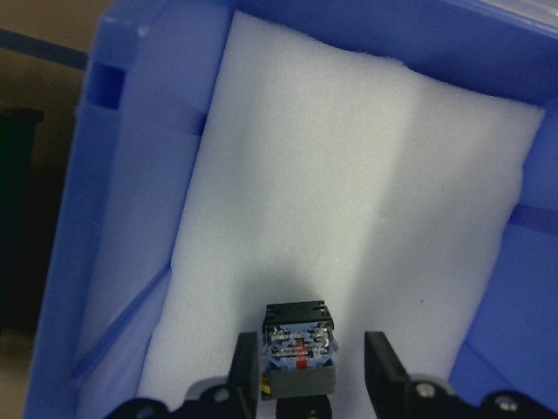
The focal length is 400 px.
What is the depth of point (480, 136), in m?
0.215
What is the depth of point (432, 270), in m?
0.226
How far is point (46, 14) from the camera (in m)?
0.225
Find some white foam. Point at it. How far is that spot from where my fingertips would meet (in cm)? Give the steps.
Where the fingertips would meet: at (310, 356), depth ~ 16.0 cm
White foam: at (355, 185), depth ~ 21.7 cm
Forward = object depth - fingertip depth = 21.7 - 16.0 = 5.7 cm
Right of the fingertips ~ 2.8 cm
Down from the fingertips ~ -7.1 cm
Distance = sqrt(forward**2 + right**2 + down**2) = sqrt(5.7**2 + 2.8**2 + (-7.1)**2) = 9.5 cm
